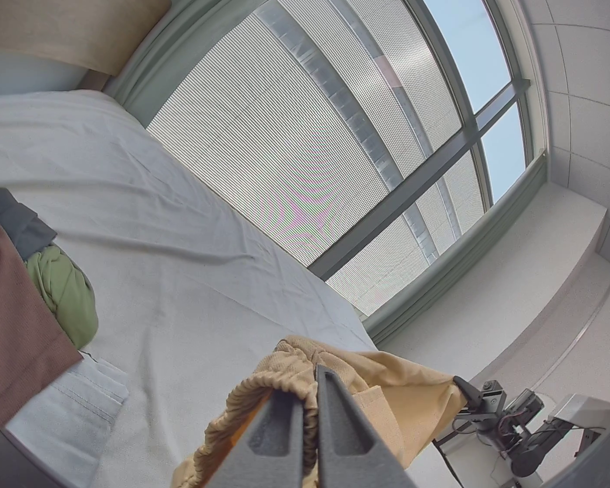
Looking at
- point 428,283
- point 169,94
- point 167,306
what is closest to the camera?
point 167,306

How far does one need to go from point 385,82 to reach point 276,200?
3.107ft

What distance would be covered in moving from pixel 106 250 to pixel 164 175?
48.2 cm

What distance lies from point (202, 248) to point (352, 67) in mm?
1183

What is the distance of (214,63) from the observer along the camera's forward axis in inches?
32.78

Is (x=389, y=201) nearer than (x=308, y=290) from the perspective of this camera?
No

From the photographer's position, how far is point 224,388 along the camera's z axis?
32.2 cm

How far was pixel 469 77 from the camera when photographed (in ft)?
3.912

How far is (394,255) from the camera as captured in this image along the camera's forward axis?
5.582ft

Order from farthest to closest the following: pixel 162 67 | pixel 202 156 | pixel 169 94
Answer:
pixel 202 156, pixel 169 94, pixel 162 67

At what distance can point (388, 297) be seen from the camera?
6.283ft

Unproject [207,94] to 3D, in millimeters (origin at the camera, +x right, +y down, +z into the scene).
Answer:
(-451, -701, 894)

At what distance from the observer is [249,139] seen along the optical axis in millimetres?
1067

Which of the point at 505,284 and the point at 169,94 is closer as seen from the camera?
the point at 169,94

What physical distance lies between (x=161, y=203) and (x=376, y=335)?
1.931m

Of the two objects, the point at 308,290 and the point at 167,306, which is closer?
the point at 167,306

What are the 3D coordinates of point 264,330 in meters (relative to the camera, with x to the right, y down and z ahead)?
(-0.104, 0.219, 0.544)

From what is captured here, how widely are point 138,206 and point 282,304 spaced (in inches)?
20.46

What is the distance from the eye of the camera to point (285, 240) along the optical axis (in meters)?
1.439

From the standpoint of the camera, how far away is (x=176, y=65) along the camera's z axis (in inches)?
28.04

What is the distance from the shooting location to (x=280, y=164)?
1187 mm

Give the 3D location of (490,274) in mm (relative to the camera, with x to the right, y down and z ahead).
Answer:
(1753, 281, 1759)

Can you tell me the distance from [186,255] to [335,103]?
1.086m
